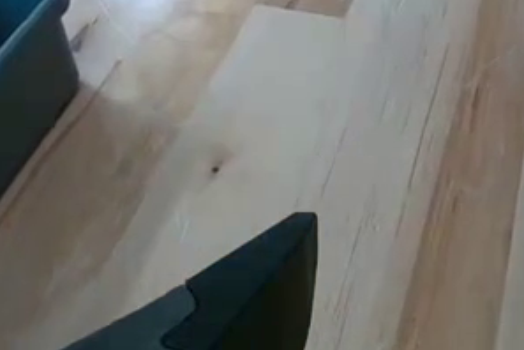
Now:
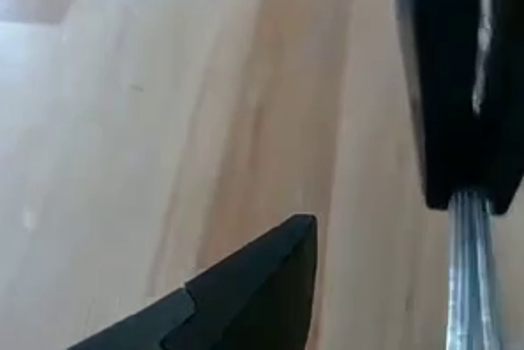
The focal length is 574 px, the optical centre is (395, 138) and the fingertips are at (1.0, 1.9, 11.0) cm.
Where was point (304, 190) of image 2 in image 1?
[506, 147]
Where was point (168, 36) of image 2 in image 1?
[415, 36]
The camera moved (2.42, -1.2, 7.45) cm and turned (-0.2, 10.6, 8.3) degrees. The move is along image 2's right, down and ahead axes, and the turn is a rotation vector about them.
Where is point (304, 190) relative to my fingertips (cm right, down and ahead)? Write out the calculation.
Same point in image 1: (506, 147)
Lens distortion: small
Without the rotation = (506, 147) rotated by (0.2, -10.6, -8.3) degrees = (399, 137)
Parallax in x = 399 - 304 = 95 px
Pixels from centre = 399 - 395 = 4 px
Depth = (focal length · move right - pixels from centre · move ahead) / parallax = (574 · 2.42 - 4 · 7.45) / 95 = (1389.08 - 29.8) / 95 = 1359.28 / 95 = 14.3 cm
Right of the camera = (x - centre x) · depth / focal length = (304 - 395) · 14.3 / 574 = -2.3 cm
Down from the camera = (y - centre y) · depth / focal length = (190 - 138) · 14.3 / 574 = 1.3 cm
From the fingertips = (right, down, depth) - fingertips = (-2.3, 1.3, 14.3) - (1.0, 1.9, 11.0) = (-3.3, -0.6, 3.3) cm
Between the fingers? no
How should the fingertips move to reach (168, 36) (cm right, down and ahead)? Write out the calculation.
Same point in image 1: (415, 36)
Lens distortion: small
Without the rotation = (415, 36) rotated by (0.2, -10.6, -8.3) degrees = (293, 39)
Parallax in x = 293 - 168 = 125 px
Pixels from centre = 293 - 395 = -102 px
Depth = (focal length · move right - pixels from centre · move ahead) / parallax = (574 · 2.42 - (-102) · 7.45) / 125 = (1389.08 - (-759.9)) / 125 = 2148.98 / 125 = 17.2 cm
Right of the camera = (x - centre x) · depth / focal length = (168 - 395) · 17.2 / 574 = -6.8 cm
Down from the camera = (y - centre y) · depth / focal length = (36 - 138) · 17.2 / 574 = -3.1 cm
From the fingertips = (right, down, depth) - fingertips = (-6.8, -3.1, 17.2) - (1.0, 1.9, 11.0) = (-7.8, -5.0, 6.2) cm
Between the fingers? no
